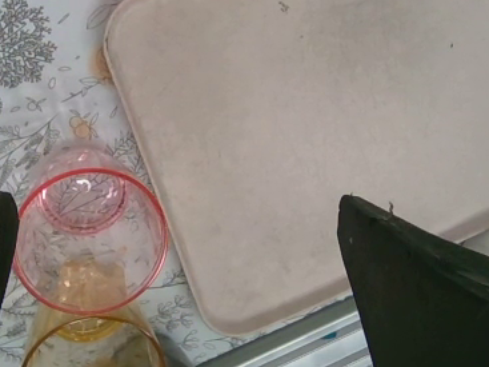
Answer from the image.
In this wrist-cam shot, is the tray @ (x=375, y=44) on the left or the right side of the fingers? -> right
Tell me the along-axis distance from the gripper's tips to the tray @ (x=375, y=44). -> 22 cm
